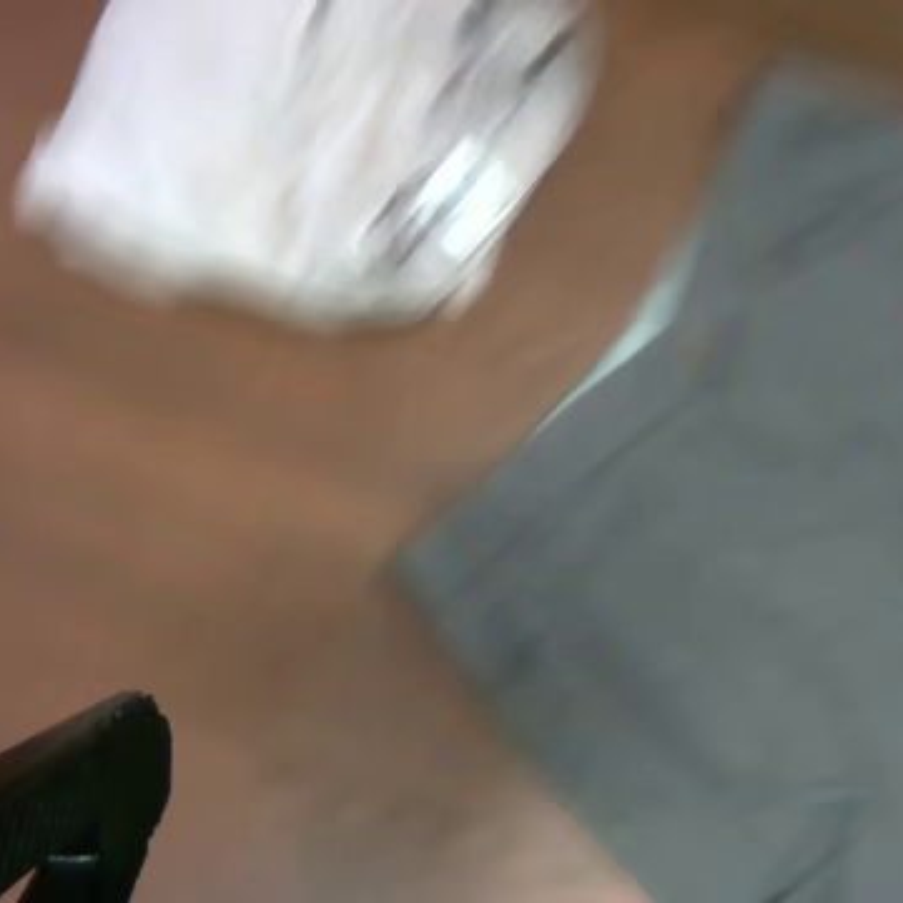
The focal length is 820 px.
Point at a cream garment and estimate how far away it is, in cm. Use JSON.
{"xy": [307, 149], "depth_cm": 47.4}
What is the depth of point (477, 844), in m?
0.449
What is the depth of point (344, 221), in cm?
45.1
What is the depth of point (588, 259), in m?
0.515
